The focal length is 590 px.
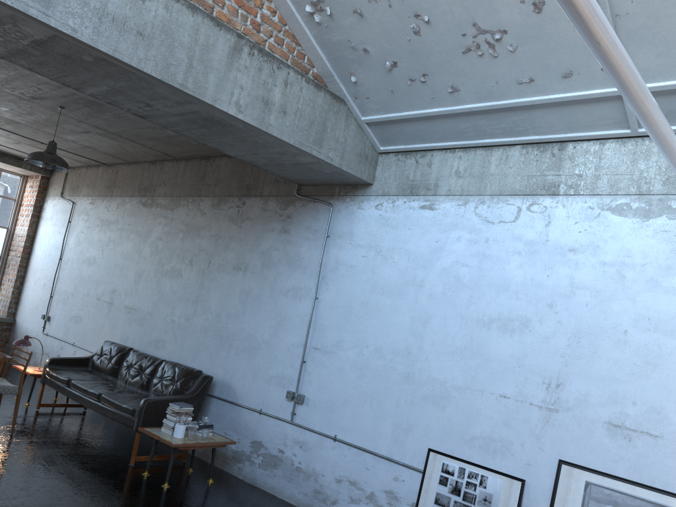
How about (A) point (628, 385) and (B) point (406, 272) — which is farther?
(B) point (406, 272)

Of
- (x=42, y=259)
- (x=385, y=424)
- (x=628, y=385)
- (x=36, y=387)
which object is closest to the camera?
(x=628, y=385)

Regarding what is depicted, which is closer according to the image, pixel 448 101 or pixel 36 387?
pixel 448 101

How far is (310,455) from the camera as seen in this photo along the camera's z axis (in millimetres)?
6023

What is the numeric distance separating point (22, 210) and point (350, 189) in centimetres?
858

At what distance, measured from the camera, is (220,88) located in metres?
4.68

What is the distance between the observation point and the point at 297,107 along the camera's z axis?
533 centimetres

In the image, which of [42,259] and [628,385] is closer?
[628,385]

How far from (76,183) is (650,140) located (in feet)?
31.9

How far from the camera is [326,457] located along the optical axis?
232 inches

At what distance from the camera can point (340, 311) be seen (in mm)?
6161

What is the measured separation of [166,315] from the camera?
8176 millimetres

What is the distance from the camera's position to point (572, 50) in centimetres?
425

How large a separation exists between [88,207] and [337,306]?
20.5 feet

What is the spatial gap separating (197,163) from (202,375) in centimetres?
315

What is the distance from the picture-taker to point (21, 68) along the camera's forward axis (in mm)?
6090

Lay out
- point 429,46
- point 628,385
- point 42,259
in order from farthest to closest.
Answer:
point 42,259, point 429,46, point 628,385

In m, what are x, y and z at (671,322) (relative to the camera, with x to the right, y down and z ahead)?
(2.37, 0.49, 4.17)

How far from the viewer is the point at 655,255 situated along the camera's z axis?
4.33 meters

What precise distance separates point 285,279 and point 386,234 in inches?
57.4

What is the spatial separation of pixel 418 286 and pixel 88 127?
17.1 feet

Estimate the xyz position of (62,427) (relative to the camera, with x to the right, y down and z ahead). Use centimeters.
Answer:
(-346, 218, 734)

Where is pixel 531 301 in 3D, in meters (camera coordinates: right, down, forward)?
(1.60, 0.40, 4.86)
